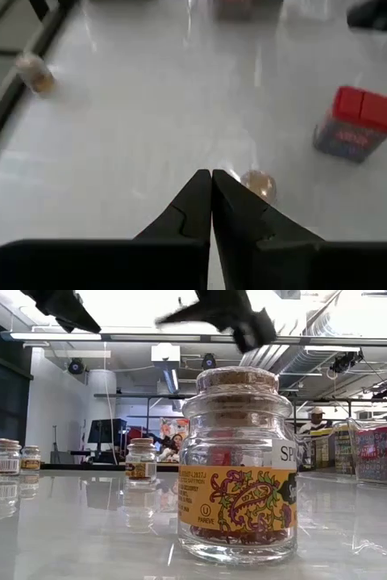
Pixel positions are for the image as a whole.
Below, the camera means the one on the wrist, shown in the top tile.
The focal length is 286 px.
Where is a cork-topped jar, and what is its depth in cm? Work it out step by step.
Pixel: (257, 183)
Opposite edges: (246, 173), (275, 193)
Size in the image = √((275 - 246)² + (193 - 173)²) = 35 px
Physical size ≈ 3.6 cm
Depth = focal length · physical size / size in the image = 286 · 3.6 / 35 = 29.4 cm
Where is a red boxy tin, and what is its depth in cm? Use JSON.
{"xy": [356, 123], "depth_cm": 30.2}
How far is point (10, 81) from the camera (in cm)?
45.5
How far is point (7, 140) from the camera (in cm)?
40.7
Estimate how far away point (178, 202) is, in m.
0.08
